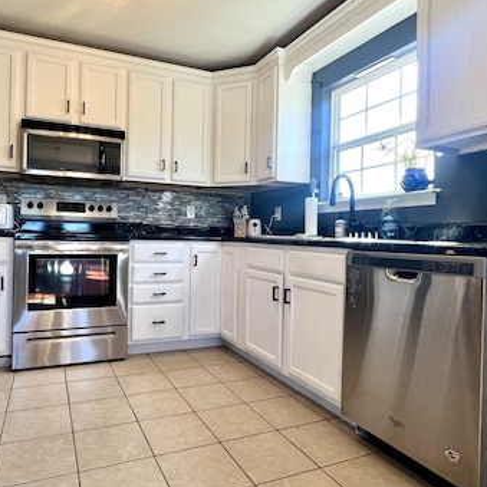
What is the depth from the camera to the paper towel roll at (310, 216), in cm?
279.9
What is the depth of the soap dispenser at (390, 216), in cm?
219.9
